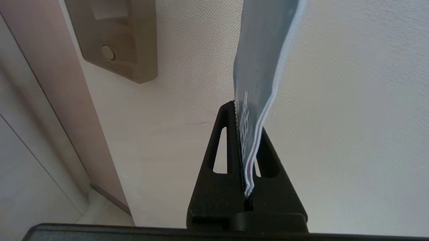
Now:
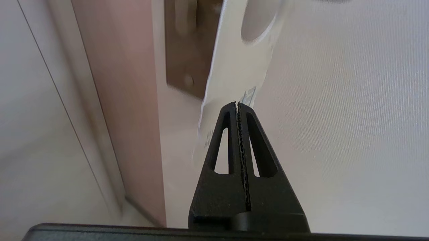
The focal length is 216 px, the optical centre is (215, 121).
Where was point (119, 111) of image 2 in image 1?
[63, 94]
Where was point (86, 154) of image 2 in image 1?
[27, 146]
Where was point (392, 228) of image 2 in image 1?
[352, 216]
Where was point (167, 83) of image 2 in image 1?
[87, 59]
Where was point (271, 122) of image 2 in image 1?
[217, 106]
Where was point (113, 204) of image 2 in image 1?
[75, 195]
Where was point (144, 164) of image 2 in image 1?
[103, 152]
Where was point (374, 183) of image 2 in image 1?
[335, 172]
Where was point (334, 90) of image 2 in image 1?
[287, 63]
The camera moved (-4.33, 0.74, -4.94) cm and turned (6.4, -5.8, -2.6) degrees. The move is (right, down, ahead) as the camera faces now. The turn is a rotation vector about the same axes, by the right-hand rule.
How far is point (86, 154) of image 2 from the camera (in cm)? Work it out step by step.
In image 1: (27, 146)
Lens distortion: small
Without the rotation = (27, 146) rotated by (-6.4, 5.8, 2.6) degrees = (58, 160)
Shift in x = 58 − 86 = -28 px
Pixels from centre = 58 − 215 = -157 px
Depth = (focal length × move right − pixels from centre × move ahead) ÷ shift = (216 × (-4.33) − (-157) × (-4.94)) ÷ (-28) = (-935.28 − 775.58) ÷ (-28) = -1710.86 ÷ (-28) = 61.1 cm
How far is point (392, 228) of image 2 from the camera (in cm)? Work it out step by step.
In image 1: (352, 216)
Lens distortion: small
Without the rotation = (352, 216) rotated by (-6.4, 5.8, 2.6) degrees = (389, 263)
Shift in y = 263 − 228 = 35 px
Pixels from centre = 263 − 121 = 142 px
Depth = (focal length × move down − pixels from centre × move ahead) ÷ shift = (216 × 0.74 − 142 × (-4.94)) ÷ 35 = (159.84 − (-701.48)) ÷ 35 = 861.32 ÷ 35 = 24.6 cm
